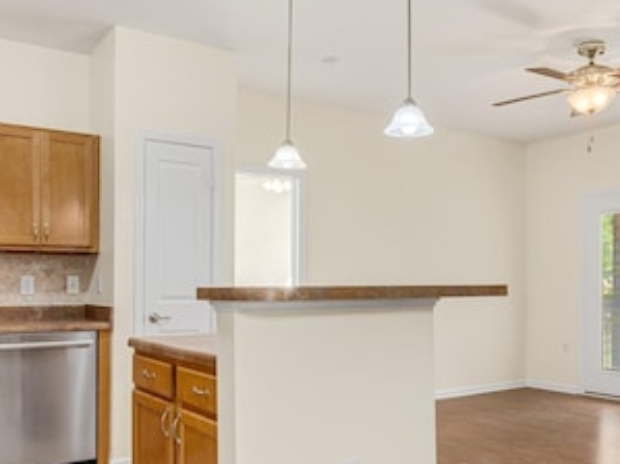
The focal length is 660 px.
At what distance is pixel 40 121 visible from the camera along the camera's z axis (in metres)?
4.51

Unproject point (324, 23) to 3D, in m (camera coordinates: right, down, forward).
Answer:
(0.10, -1.26, 4.18)

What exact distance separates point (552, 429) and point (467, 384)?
1701mm

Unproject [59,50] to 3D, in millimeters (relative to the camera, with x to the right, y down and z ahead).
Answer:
(-1671, -1196, 4614)

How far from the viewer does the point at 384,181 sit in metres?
6.33

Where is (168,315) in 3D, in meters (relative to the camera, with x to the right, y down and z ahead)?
(-0.90, 0.55, 4.27)

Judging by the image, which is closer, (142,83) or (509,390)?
(142,83)

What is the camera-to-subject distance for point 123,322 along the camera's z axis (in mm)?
4113

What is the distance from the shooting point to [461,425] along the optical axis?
5.22m

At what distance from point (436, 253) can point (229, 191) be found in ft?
9.16

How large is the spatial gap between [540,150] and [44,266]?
528 cm

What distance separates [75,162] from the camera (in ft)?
14.1

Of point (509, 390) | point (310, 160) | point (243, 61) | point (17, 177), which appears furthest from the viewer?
point (509, 390)

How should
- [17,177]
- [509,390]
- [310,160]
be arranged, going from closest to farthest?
[17,177]
[310,160]
[509,390]

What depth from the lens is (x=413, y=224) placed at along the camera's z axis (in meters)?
6.50

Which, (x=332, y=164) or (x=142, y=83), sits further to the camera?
(x=332, y=164)

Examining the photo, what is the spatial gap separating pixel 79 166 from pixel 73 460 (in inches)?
71.8

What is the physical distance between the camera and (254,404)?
6.27ft

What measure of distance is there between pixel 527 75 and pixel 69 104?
3.31m

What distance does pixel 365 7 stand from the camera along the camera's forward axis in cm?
392

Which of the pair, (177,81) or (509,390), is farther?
(509,390)

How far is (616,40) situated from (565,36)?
37 centimetres

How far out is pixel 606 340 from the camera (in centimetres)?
644
